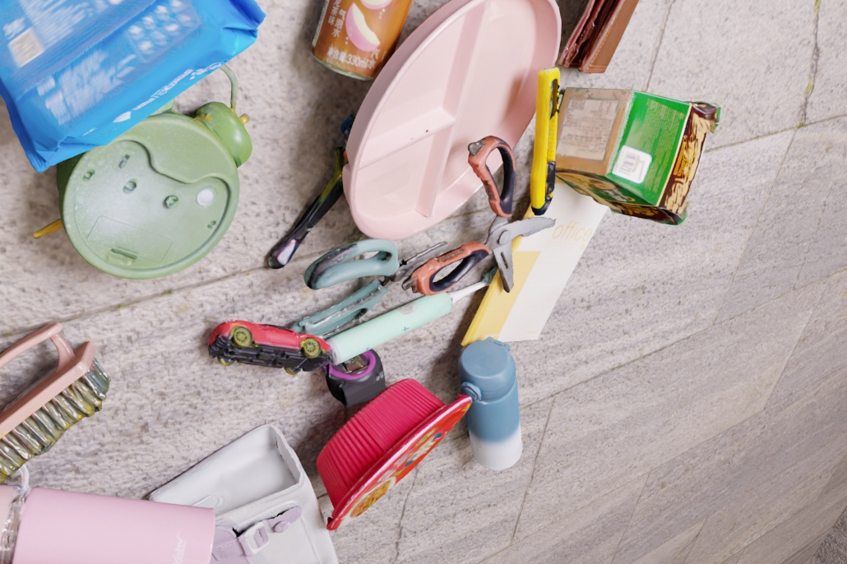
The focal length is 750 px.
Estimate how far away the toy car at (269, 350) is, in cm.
64.7
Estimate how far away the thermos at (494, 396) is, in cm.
86.3
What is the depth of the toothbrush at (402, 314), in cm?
75.0
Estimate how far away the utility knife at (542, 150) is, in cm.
66.6
